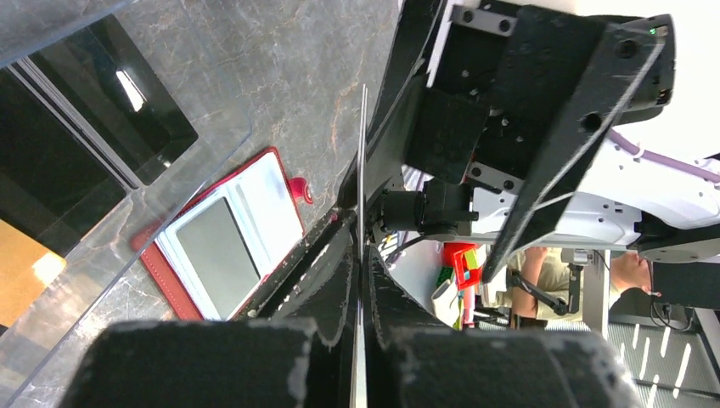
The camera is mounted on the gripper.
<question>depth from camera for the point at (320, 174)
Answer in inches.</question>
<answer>17.2 inches</answer>
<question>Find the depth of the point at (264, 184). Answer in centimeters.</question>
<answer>33.7 centimeters</answer>
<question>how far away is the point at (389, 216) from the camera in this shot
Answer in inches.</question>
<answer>21.4 inches</answer>
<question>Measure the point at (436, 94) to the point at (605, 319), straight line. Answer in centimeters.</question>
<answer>105.5 centimeters</answer>
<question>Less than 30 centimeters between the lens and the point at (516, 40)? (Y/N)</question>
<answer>Y</answer>
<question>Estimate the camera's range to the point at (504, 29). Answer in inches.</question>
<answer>7.5 inches</answer>
